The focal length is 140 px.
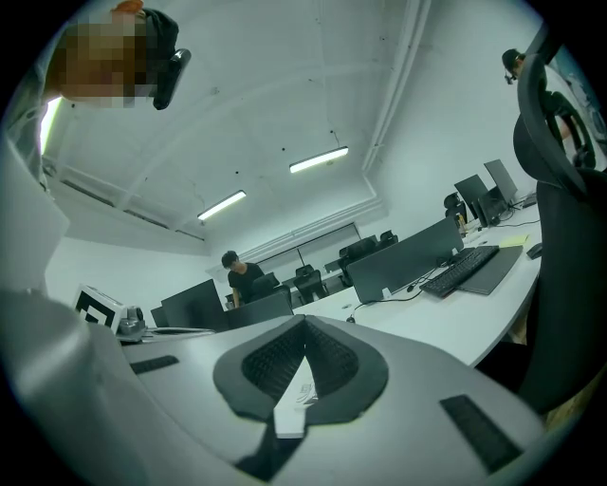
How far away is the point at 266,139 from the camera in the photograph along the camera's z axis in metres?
2.208

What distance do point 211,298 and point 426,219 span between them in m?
3.327

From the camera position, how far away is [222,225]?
3811mm

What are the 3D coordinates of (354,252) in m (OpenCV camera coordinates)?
(0.553, 0.097, 1.603)

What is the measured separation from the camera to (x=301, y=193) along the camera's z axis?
3574 millimetres

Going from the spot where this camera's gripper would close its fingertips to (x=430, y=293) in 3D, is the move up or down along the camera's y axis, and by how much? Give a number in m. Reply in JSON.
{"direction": "down", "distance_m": 0.167}

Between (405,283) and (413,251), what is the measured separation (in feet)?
0.611

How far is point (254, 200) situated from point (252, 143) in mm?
1658

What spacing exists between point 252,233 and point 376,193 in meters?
3.334

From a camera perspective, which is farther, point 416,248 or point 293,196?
point 293,196

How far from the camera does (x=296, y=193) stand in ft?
11.760

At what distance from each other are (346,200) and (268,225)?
2080 mm

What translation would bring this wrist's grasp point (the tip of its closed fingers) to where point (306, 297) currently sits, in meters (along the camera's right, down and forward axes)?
(0.021, 0.958, 2.489)

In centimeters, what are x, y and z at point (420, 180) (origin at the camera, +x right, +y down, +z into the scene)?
(204.5, -112.2, 204.8)

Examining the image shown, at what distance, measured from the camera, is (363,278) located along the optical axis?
726mm

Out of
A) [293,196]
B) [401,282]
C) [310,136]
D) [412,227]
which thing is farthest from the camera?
[293,196]

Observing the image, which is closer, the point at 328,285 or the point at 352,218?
the point at 328,285

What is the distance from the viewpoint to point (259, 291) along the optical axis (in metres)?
1.571

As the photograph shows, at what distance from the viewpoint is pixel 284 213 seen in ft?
11.804

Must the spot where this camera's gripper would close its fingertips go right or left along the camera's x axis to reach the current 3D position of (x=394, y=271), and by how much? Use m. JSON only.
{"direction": "right", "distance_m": 0.487}

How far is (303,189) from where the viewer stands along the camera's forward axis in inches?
140.62

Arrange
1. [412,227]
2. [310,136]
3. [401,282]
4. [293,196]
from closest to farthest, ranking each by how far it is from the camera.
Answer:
[401,282], [310,136], [412,227], [293,196]

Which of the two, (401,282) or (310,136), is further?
(310,136)

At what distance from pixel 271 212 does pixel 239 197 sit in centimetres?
110.6

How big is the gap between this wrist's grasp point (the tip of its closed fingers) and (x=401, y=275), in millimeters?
805

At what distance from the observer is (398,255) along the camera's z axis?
712mm

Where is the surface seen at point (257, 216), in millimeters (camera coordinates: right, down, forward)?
(-1289, -709, 3673)
